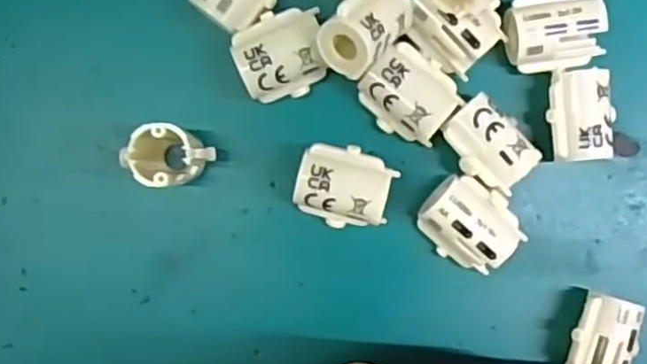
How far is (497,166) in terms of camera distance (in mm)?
162

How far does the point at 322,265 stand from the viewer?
0.176 meters

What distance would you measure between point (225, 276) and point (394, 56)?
0.224ft

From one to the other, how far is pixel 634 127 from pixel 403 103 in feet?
0.204

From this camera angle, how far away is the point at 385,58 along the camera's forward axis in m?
0.162

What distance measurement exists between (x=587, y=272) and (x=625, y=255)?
11 millimetres

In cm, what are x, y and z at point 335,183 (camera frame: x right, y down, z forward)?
(0.3, 0.0, 16.2)

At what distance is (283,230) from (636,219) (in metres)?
0.091

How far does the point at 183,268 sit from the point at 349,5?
77 mm

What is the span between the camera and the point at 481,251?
0.162 metres

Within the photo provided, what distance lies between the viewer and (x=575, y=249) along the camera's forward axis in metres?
0.178

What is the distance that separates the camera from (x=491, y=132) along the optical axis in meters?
0.162

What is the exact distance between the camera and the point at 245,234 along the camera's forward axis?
17.5 cm

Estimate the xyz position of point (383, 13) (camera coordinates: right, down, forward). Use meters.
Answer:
(0.014, -0.038, 0.157)

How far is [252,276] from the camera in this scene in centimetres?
17.5

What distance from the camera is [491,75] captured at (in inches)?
6.90

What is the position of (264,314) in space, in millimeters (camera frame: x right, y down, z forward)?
(-15, 34, 176)

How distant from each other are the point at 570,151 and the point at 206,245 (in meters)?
0.091
